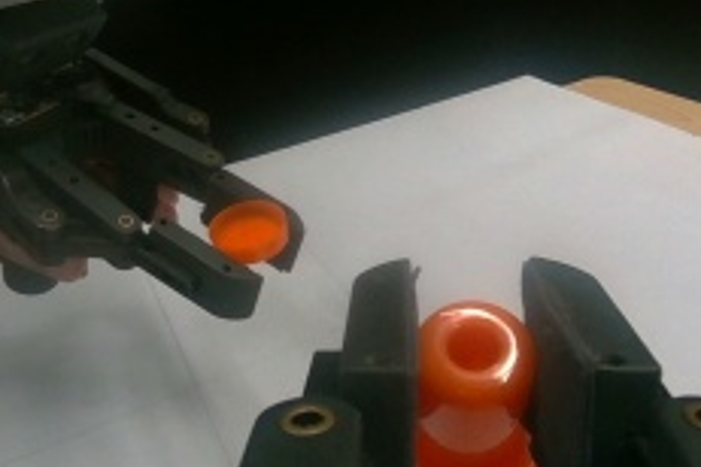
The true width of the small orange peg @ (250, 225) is 1.0 inches.
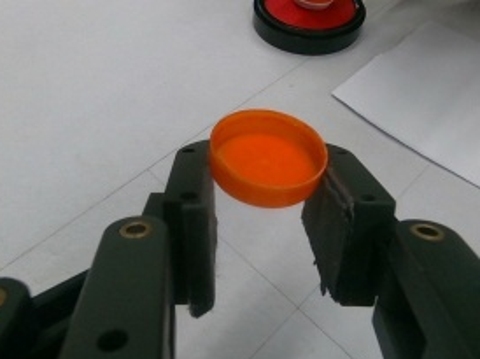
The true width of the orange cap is 1.2 inches.
